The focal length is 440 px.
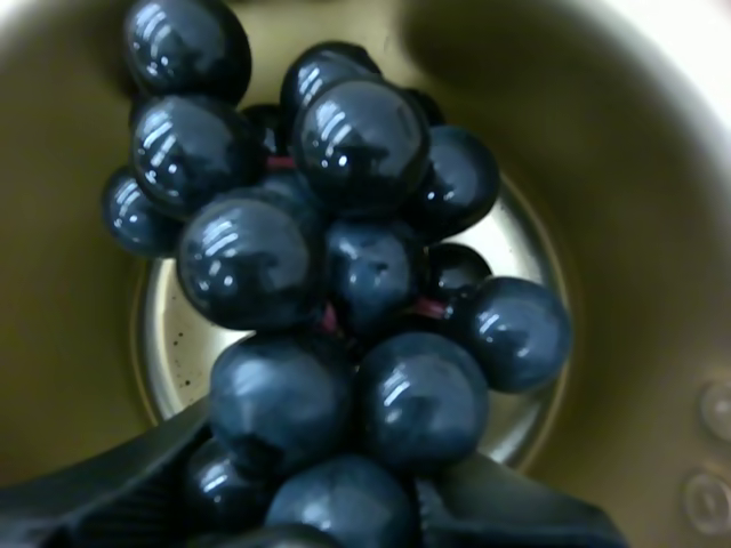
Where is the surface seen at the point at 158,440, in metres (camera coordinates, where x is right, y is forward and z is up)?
(-0.038, 0.079, -0.029)

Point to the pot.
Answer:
(640, 285)

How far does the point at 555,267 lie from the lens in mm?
125

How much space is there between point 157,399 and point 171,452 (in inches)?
2.97

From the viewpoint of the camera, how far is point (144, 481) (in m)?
0.064

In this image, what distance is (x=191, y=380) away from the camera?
0.141 metres

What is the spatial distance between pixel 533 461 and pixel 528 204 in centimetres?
7.3

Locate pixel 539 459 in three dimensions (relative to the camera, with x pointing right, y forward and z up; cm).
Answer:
(4.8, 12.4, -5.1)

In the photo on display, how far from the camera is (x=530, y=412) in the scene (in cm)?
12.9

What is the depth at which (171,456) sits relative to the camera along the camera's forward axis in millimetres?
72

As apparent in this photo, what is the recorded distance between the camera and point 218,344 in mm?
140

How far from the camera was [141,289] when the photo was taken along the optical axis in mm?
139

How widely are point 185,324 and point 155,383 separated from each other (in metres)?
0.021

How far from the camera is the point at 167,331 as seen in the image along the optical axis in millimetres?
142
